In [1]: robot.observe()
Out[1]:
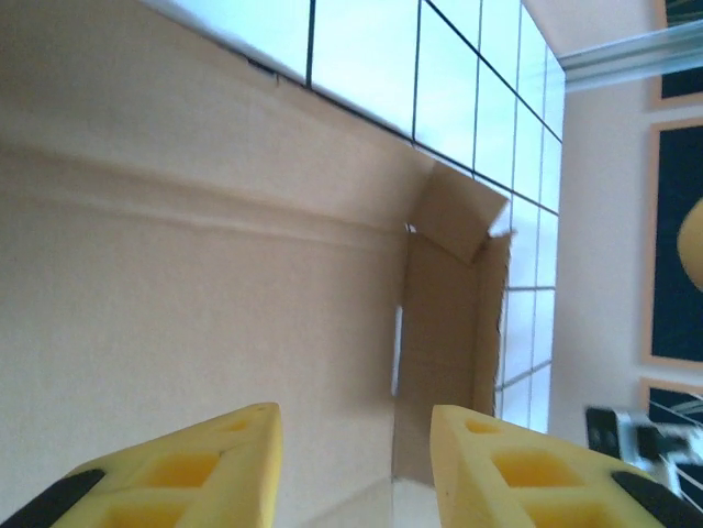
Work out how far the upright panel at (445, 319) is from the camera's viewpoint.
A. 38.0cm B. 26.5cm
B. 26.5cm
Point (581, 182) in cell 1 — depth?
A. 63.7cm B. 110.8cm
A. 63.7cm
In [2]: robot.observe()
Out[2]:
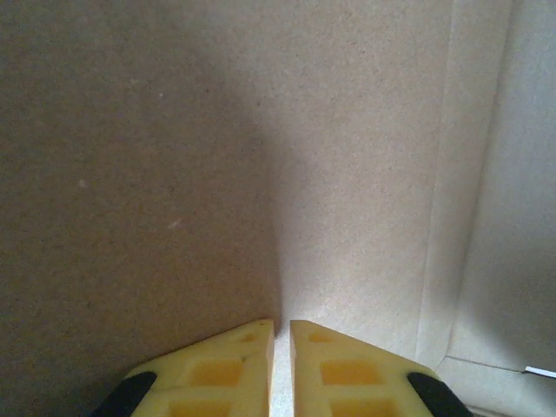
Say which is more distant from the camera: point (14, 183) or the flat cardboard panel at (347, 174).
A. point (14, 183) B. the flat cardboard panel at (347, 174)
B. the flat cardboard panel at (347, 174)
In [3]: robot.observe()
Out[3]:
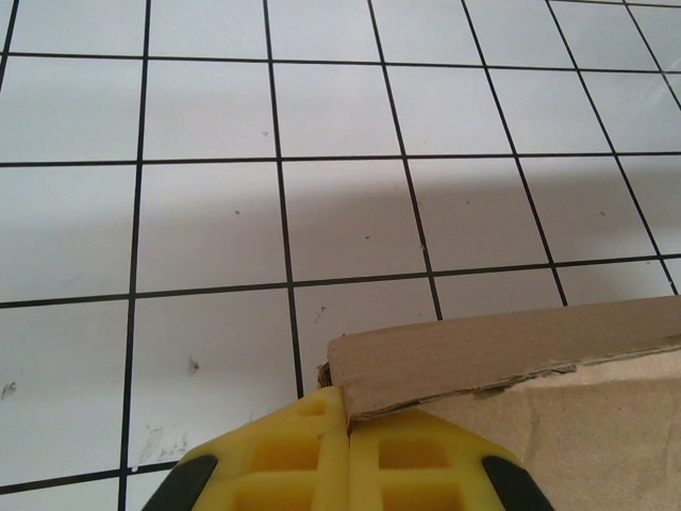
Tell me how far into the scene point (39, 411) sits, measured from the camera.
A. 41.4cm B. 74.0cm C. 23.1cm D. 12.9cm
C. 23.1cm
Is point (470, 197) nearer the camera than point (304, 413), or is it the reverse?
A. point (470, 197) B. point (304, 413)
B. point (304, 413)
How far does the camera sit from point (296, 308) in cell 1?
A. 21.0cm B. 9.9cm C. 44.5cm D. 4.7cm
A. 21.0cm
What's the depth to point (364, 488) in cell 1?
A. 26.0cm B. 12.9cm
A. 26.0cm
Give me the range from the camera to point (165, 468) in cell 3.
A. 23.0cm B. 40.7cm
A. 23.0cm
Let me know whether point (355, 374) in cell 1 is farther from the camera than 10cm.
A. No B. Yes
B. Yes
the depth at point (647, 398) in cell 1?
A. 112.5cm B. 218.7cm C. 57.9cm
C. 57.9cm
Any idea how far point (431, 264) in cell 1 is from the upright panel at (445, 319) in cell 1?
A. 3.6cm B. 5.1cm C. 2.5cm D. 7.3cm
A. 3.6cm
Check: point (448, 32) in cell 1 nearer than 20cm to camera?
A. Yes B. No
B. No
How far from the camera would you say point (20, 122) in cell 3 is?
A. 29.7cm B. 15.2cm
A. 29.7cm
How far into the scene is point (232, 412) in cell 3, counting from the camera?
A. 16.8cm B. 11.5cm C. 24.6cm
C. 24.6cm
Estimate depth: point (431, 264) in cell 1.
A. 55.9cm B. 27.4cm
B. 27.4cm
